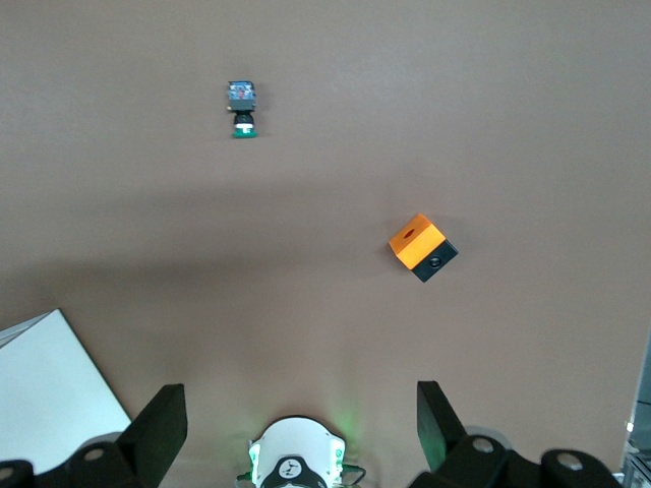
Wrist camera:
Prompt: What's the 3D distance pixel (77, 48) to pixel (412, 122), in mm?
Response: 505 mm

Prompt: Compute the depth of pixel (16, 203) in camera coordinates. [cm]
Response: That's 63.2 cm.

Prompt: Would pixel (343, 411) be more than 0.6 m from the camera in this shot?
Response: Yes.

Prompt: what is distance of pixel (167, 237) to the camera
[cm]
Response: It's 65.5 cm away.

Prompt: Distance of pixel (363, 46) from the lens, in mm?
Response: Somewhere near 573 mm.

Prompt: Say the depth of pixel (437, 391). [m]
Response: 0.139 m or so.

